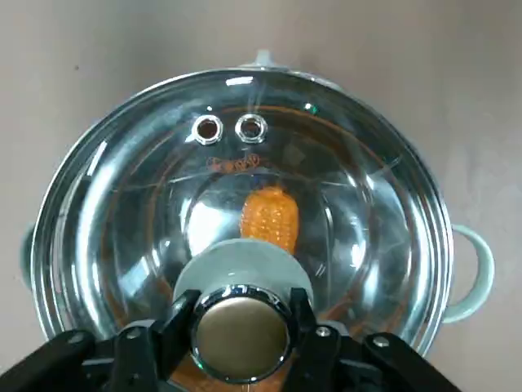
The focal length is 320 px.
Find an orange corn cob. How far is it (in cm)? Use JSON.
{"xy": [271, 218], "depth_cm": 24.7}
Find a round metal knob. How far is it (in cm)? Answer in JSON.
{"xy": [241, 341], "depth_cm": 13.3}
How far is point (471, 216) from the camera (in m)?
0.32
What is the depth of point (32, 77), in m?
0.30
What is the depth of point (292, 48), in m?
0.30
